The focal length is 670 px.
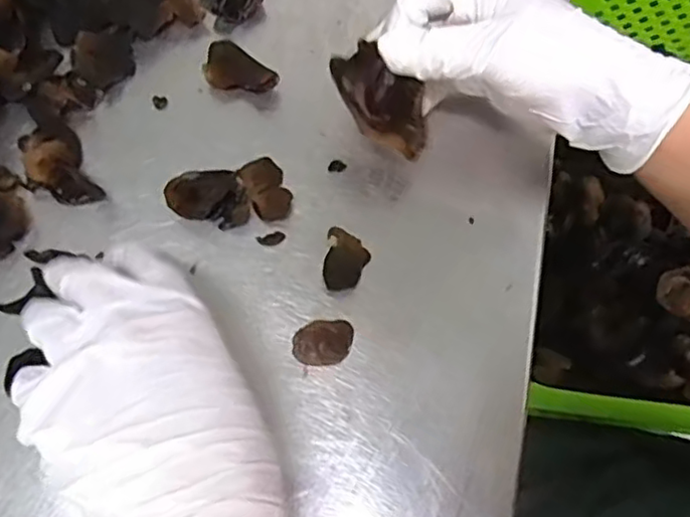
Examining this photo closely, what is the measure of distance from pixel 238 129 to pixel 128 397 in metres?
0.20

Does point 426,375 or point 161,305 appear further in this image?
point 426,375

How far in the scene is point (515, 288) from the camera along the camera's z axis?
374mm

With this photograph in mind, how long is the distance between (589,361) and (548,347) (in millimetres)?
33

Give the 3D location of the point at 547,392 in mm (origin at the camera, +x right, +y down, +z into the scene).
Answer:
(131, 87, 431)

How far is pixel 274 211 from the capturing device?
37.7 cm

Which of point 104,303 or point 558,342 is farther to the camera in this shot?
point 558,342

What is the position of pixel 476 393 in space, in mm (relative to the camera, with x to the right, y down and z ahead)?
(70, 72, 356)

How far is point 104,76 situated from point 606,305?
1.328 feet

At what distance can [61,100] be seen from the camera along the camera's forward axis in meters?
0.39

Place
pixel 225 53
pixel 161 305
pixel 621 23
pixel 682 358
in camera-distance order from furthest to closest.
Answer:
pixel 621 23, pixel 682 358, pixel 225 53, pixel 161 305

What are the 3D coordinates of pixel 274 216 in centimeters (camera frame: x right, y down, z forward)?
(-4.0, -2.4, 37.7)

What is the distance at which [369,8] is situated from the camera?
1.392ft

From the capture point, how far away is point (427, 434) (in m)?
0.35

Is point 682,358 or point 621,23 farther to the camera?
point 621,23

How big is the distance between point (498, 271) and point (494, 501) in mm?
122

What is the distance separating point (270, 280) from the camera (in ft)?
1.21

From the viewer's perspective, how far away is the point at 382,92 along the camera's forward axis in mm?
349

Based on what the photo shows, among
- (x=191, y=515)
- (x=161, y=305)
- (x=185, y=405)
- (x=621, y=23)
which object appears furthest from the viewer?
(x=621, y=23)

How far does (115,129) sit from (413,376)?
22.7cm

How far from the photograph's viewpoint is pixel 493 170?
39.6 cm

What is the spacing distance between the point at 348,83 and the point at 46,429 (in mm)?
215

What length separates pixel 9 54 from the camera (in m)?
0.38
